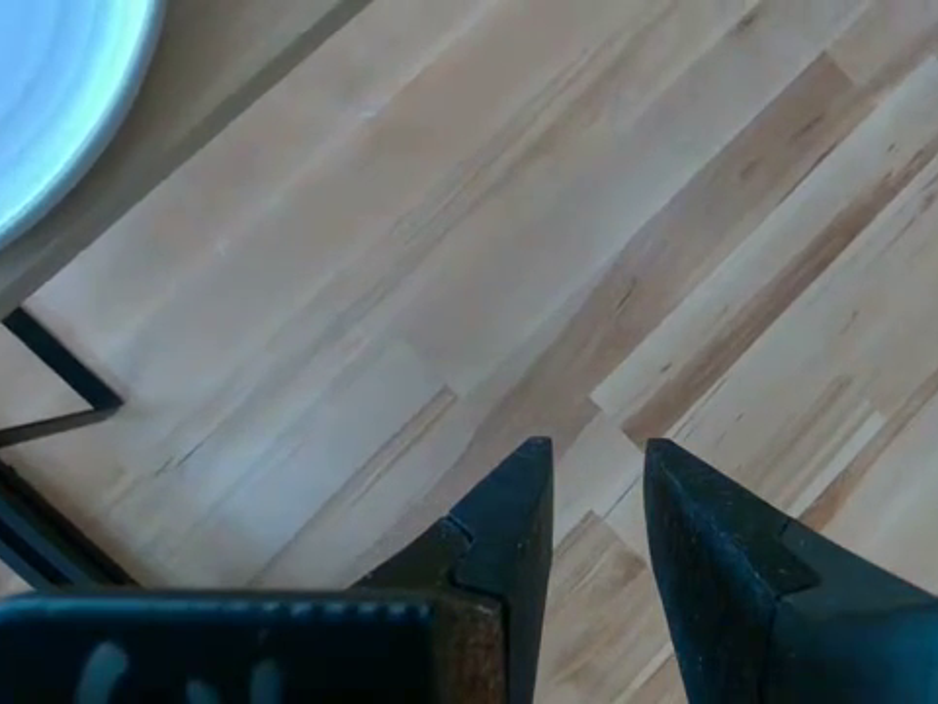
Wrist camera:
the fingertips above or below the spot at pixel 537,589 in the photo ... above
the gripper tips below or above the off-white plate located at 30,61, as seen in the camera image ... below
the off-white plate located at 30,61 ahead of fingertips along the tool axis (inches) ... 3.1
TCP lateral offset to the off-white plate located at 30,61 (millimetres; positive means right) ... -143
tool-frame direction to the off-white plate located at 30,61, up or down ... up
